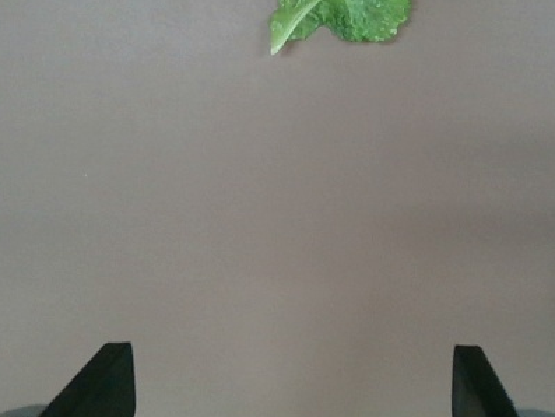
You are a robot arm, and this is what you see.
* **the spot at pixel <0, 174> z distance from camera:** 67.3 centimeters.
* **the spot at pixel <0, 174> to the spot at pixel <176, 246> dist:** 22.7 centimeters.
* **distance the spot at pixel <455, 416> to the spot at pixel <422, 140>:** 48.6 centimeters.
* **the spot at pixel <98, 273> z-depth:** 69.0 centimeters.
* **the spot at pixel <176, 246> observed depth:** 66.8 centimeters.
